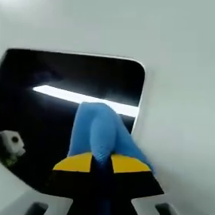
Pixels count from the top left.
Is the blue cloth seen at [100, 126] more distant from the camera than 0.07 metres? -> yep
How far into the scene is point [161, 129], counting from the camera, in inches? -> About 5.3 inches from the camera.
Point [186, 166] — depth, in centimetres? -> About 12.1 centimetres from the camera.
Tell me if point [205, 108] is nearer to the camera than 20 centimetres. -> yep
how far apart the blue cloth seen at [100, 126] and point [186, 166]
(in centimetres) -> Straight line: 8.2 centimetres.
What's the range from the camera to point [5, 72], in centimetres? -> Estimated at 20.6 centimetres.
